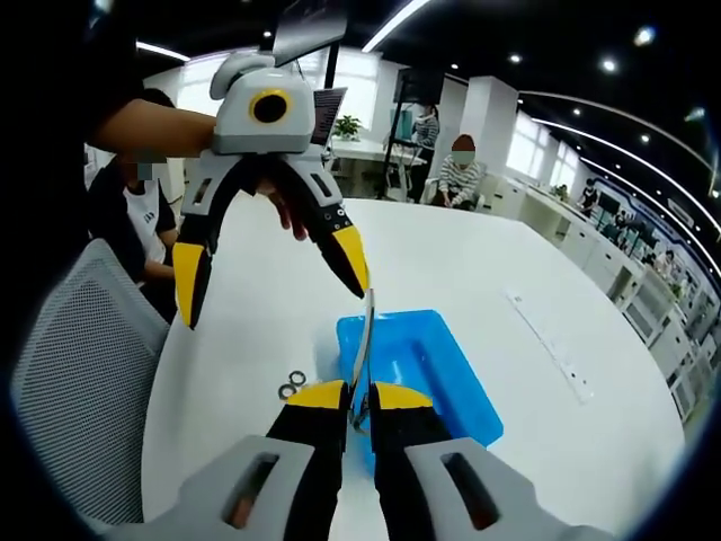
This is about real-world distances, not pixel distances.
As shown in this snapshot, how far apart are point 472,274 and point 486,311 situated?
0.11 metres

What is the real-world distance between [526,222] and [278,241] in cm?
325.2

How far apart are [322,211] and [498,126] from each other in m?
4.50

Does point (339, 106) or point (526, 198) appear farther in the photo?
point (526, 198)

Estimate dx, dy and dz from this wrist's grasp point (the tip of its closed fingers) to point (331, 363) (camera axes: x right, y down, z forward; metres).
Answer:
(-0.040, 0.037, 0.129)

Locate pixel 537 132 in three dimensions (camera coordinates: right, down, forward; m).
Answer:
(3.860, -3.171, 3.463)

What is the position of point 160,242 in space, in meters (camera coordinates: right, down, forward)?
(-0.693, -0.113, 0.589)

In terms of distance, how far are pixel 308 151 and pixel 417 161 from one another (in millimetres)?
2234

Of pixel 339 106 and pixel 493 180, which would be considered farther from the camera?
pixel 493 180

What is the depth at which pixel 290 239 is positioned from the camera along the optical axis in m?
0.46

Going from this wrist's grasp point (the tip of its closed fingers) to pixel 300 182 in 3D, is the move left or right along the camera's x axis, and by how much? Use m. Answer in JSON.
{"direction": "left", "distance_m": 0.051}

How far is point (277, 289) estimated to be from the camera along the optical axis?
34.0 cm

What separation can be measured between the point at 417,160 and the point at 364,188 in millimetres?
923

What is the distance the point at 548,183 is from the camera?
13.748 feet

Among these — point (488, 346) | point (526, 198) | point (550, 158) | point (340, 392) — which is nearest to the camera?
point (340, 392)

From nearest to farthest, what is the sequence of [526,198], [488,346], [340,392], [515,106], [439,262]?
1. [340,392]
2. [488,346]
3. [439,262]
4. [526,198]
5. [515,106]

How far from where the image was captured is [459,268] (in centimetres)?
47.2

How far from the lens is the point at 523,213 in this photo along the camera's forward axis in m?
2.51

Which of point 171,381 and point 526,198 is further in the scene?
point 526,198

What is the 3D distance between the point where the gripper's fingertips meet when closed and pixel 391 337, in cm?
15.5

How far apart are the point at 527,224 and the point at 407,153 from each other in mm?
1936

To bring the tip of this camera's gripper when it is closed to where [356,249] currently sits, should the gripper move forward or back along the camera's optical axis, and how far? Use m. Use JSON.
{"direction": "forward", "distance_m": 0.039}

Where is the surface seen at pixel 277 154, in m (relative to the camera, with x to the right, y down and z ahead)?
(-0.067, -0.095, 0.162)

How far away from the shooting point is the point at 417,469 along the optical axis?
45 millimetres

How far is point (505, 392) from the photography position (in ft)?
0.79

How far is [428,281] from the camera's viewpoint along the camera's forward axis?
41.7 cm

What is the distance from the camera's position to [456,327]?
13.04 inches
